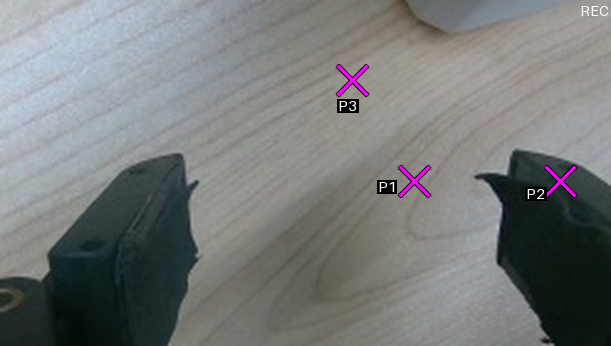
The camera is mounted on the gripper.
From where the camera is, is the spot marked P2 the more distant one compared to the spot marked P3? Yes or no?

No.

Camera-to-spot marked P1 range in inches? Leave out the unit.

5.9

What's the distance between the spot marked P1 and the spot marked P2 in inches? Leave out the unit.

2.4

